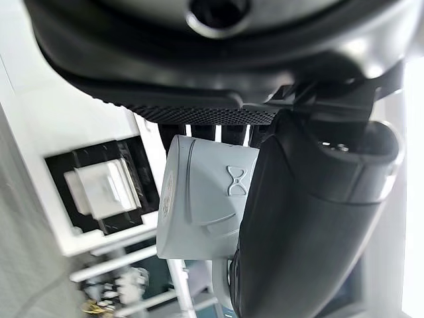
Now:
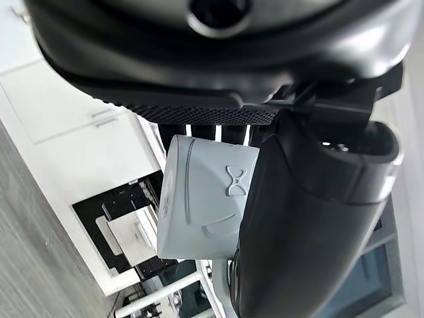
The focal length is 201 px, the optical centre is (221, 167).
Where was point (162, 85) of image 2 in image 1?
on the gripper
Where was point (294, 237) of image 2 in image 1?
on the gripper
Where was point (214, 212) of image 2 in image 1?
moved
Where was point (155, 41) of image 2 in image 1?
on the gripper
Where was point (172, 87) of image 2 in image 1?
on the gripper
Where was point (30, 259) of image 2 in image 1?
out of view
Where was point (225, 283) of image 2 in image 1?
on the gripper
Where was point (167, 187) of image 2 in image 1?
on the gripper
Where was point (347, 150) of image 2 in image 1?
on the gripper
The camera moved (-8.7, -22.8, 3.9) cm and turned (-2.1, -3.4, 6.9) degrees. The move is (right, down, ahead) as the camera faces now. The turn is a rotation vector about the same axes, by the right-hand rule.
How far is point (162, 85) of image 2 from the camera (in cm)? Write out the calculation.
In image 1: it moves with the camera, so can't triangulate
Depth by eye ~ 5.4 cm
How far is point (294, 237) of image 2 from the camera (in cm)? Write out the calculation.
In image 1: it moves with the camera, so can't triangulate
Depth by eye ~ 6.2 cm
